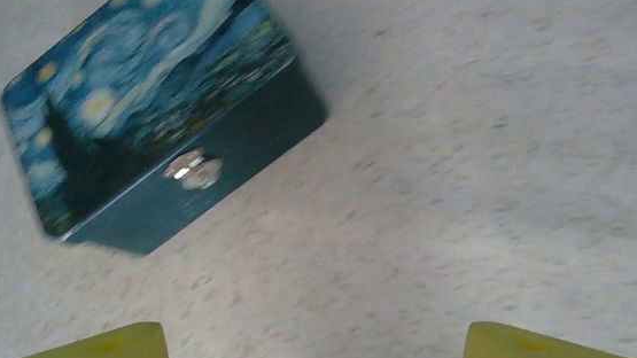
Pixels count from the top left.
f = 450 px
The blue starry-night painted tin box measures 17.1 centimeters across.
